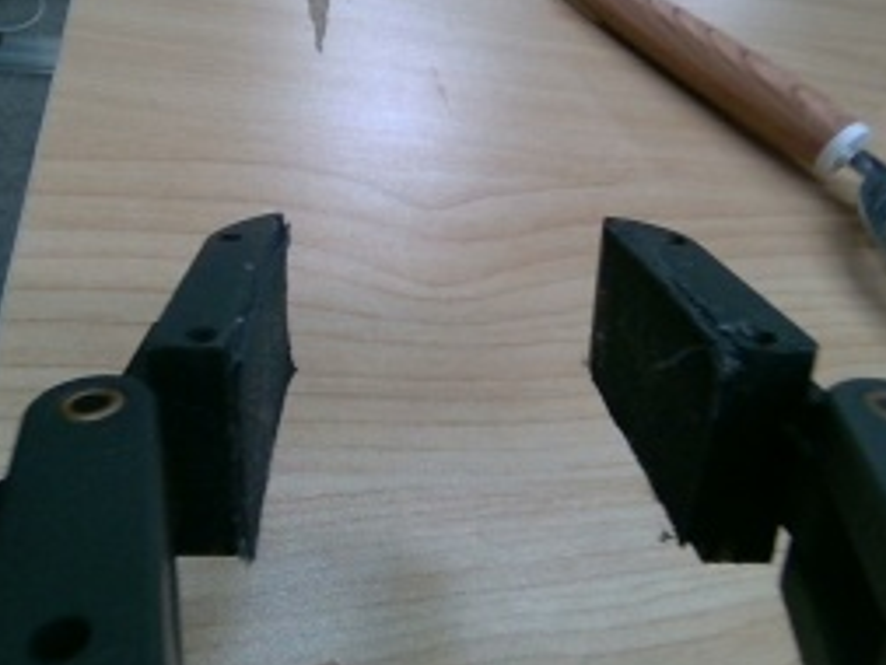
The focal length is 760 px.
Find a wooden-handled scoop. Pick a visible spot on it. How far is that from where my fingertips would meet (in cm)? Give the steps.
Where the fingertips would meet: pixel (432, 316), depth ≈ 11.4 cm
Wooden-handled scoop: pixel (782, 110), depth ≈ 22.6 cm
Forward = object depth − fingertip depth = 22.6 − 11.4 = 11.2 cm
Right of the fingertips ≈ 11.4 cm
Down from the fingertips ≈ -5.4 cm
Distance = √(forward² + right² + down²) = √(11.2² + 11.4² + (-5.4)²) = 16.9 cm
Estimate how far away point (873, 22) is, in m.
0.330
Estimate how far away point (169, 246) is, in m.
0.161
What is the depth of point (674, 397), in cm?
8.2
